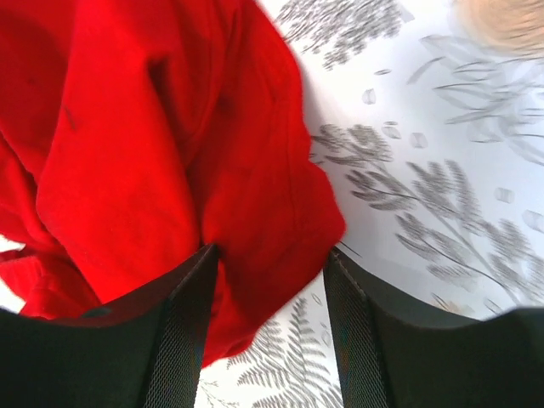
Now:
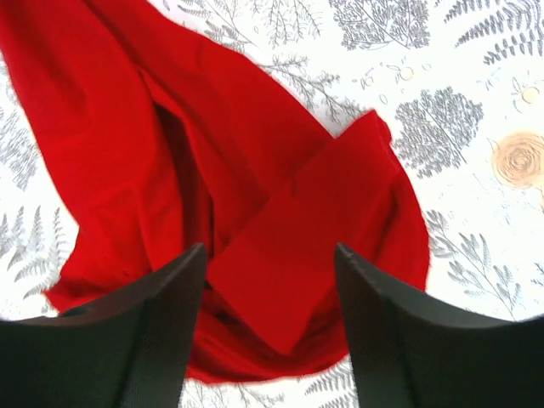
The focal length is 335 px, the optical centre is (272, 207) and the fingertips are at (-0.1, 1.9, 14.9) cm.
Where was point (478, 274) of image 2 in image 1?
[456, 240]
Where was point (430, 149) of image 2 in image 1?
[341, 6]
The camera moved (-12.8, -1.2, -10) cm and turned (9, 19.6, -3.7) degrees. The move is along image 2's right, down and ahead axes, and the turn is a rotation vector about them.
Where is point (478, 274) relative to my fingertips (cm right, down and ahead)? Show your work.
Match in image 1: (456, 240)
Lens distortion: small
With the camera's turn undone = (456, 240) rotated by (-9, -19.6, 3.7) degrees = (325, 295)
Parallax in x = 325 - 478 = -153 px
Pixels from centre = 325 - 272 = 53 px
Depth = (focal length × move right - pixels from centre × move ahead) / parallax = (335 × (-12.8) - 53 × (-10)) / (-153) = (-4288 - (-530)) / (-153) = -3758 / (-153) = 24.6 cm
Right of the camera ≈ 15.4 cm
Down from the camera ≈ 5.0 cm
From the fingertips = (right, down, depth) - fingertips = (15.4, 5.0, 24.6) - (-0.1, 1.9, 14.9) = (15.5, 3.1, 9.7) cm
Between the fingers? no
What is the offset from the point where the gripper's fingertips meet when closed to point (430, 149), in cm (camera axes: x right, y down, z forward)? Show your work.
Match in image 1: (341, 6)
Lens distortion: small
With the camera's turn undone = (341, 6) rotated by (-9, -19.6, 3.7) degrees = (234, 75)
Parallax in x = 234 - 430 = -196 px
Pixels from centre = 234 - 272 = -38 px
Depth = (focal length × move right - pixels from centre × move ahead) / parallax = (335 × (-12.8) - (-38) × (-10)) / (-196) = (-4288 - 380) / (-196) = -4668 / (-196) = 23.8 cm
Right of the camera = (x - centre x) × depth / focal length = (430 - 272) × 23.8 / 335 = 11.2 cm
Down from the camera = (y - centre y) × depth / focal length = (149 - 207) × 23.8 / 335 = -4.1 cm
From the fingertips = (right, down, depth) - fingertips = (11.2, -4.1, 23.8) - (-0.1, 1.9, 14.9) = (11.3, -6.0, 8.9) cm
Between the fingers? no
